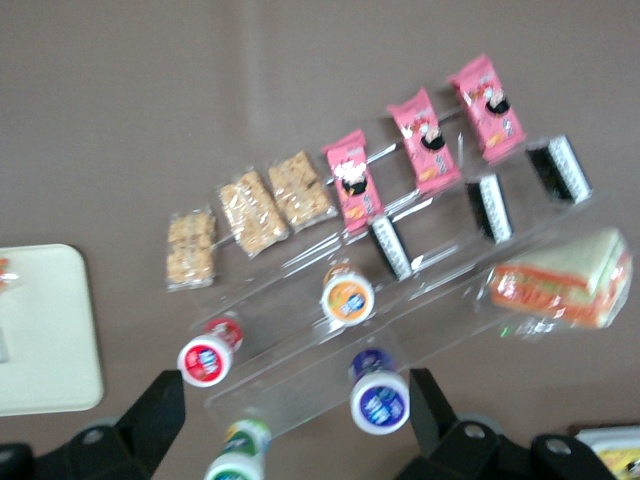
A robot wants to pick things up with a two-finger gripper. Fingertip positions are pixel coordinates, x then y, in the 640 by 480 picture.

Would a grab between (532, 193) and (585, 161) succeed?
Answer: Yes

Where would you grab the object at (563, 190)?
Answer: [[533, 189], [583, 161]]

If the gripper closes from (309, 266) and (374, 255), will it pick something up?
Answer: No

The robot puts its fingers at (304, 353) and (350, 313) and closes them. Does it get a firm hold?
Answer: No

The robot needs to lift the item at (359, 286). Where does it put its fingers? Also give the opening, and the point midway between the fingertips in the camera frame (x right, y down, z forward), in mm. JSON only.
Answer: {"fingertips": [[314, 298], [379, 288]], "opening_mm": 75, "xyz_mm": [26, 61, 444]}

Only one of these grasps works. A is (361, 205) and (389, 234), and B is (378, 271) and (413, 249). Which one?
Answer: B

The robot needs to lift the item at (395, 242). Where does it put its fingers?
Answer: [[368, 254], [407, 235]]

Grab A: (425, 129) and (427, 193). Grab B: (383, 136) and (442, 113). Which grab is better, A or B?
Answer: B

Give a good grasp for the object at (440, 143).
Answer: [[394, 163], [448, 137]]

